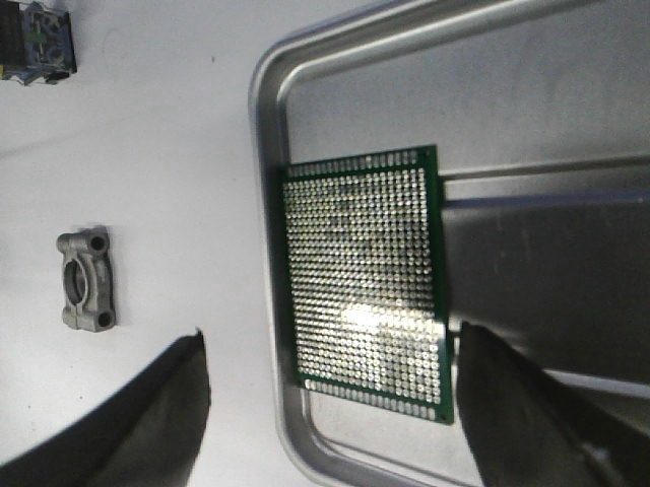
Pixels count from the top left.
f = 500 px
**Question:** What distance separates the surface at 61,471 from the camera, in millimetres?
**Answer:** 66

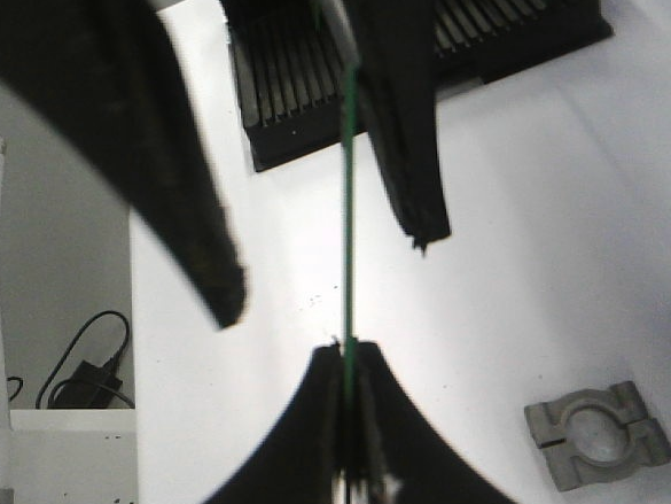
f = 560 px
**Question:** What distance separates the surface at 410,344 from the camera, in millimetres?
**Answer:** 319

